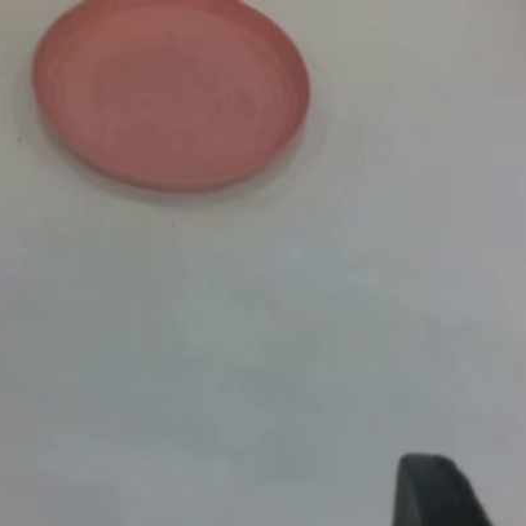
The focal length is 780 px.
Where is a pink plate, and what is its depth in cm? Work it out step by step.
Position in the image: (169, 93)
Opposite edges: (36, 94), (308, 94)
Span in the image = 308 - 36 = 272 px
True span: about 20.2 cm
Distance from the camera = focal length * true span / span in the image = 780 * 20.2 / 272 = 57.9 cm
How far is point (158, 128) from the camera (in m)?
0.573
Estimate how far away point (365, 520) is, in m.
0.439
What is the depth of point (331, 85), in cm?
61.8
